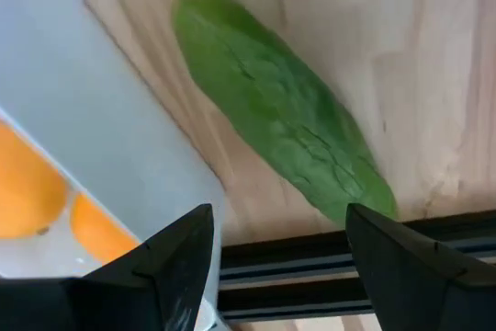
The black frame rail seen at (313,293): lateral and vertical shift needed to align the TCP, in metres?
=> 0.037m right, 0.122m down.
The green cucumber seen at (286,119): lateral and vertical shift needed to align the TCP, in metres?
=> 0.003m right, 0.030m up.
What's the remaining forward stroke to the green cucumber seen at (286,119), in metres?
=> 0.034m.
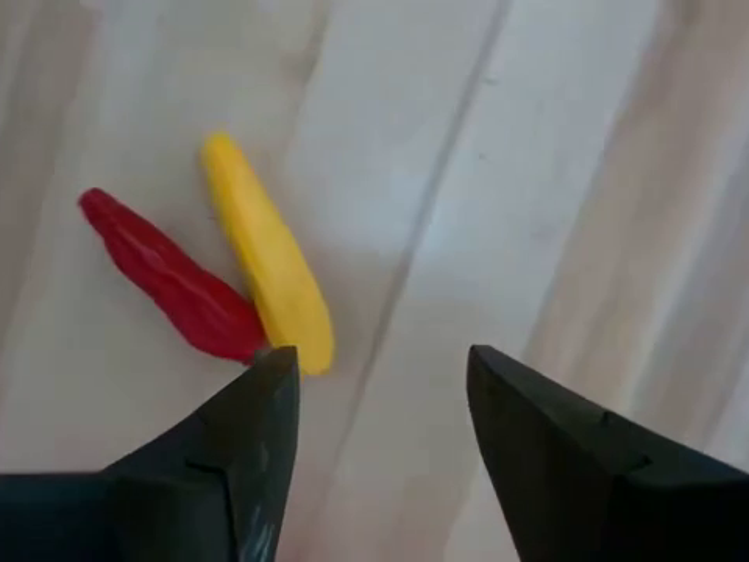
The red chili seen at (167,289): lateral and vertical shift needed to align the TCP, in metres?
=> 0.052m left, 0.012m up.
The yellow chili seen at (267,256): lateral and vertical shift needed to align the TCP, in metres?
=> 0.028m left, 0.019m up.
What's the remaining forward stroke to the yellow chili seen at (267,256), in metres?
=> 0.023m.
